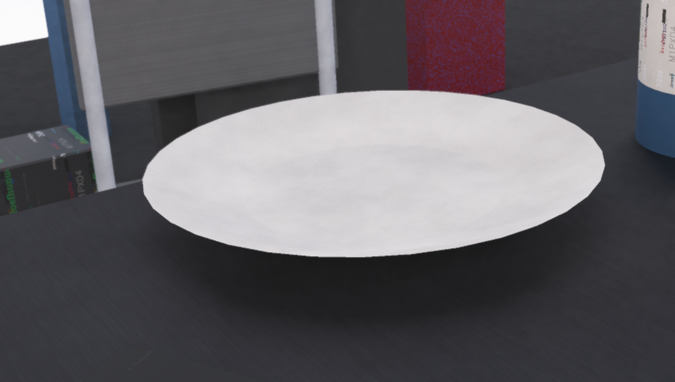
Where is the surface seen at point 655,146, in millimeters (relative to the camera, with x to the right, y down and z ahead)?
(198, -28, 682)

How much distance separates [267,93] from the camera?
6.019 feet

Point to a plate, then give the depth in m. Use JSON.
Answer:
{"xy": [373, 173], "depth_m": 0.665}

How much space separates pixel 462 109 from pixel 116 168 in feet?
8.22

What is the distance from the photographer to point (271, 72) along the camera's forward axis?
69.12 inches

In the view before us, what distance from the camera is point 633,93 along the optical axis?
31.30 inches

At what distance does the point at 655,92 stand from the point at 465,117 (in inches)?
4.78

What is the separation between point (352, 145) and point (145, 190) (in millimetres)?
160

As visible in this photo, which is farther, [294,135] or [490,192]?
[294,135]

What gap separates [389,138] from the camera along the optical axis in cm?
71.7

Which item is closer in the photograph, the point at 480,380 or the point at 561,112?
the point at 480,380

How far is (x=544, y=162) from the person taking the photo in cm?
64.3

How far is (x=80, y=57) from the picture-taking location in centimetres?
162.6

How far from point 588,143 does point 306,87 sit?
4.122ft

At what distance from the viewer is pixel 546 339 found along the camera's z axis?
48.1 centimetres

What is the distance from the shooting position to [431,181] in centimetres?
64.9

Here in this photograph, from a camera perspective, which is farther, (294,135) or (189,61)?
(189,61)

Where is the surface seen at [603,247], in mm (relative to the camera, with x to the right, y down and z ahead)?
(137, 29, 563)
